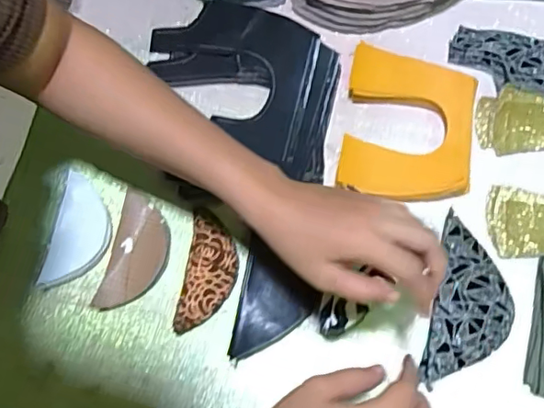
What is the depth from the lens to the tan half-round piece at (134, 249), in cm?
52.9
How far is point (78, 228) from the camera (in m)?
0.533
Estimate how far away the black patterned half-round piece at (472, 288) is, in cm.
51.4
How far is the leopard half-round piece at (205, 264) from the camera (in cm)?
52.9
